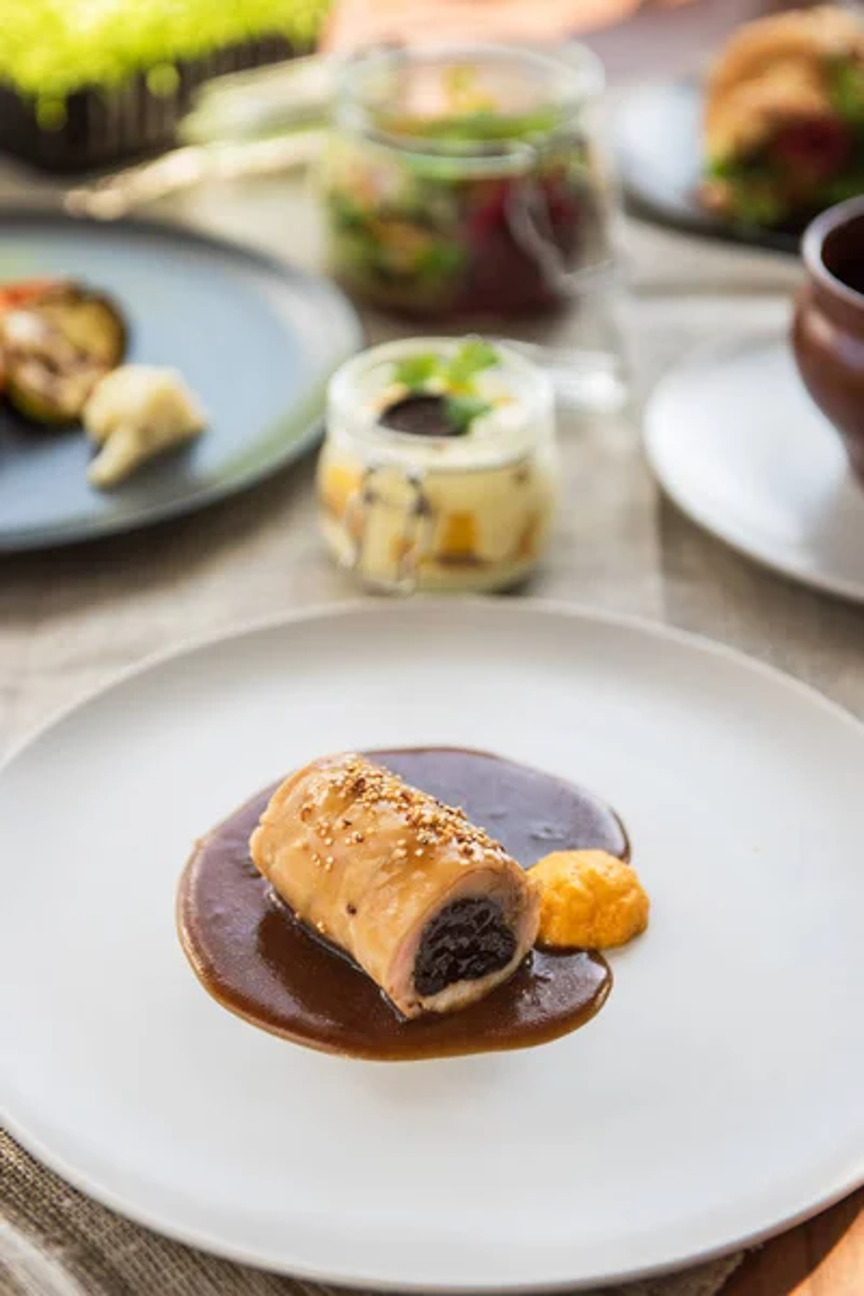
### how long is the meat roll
~7.8 cm

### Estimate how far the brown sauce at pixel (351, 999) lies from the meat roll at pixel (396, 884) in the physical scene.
~3.3 cm

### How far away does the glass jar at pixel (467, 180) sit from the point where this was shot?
~99.8 cm

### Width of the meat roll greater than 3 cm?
yes

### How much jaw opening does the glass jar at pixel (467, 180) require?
~11.0 cm

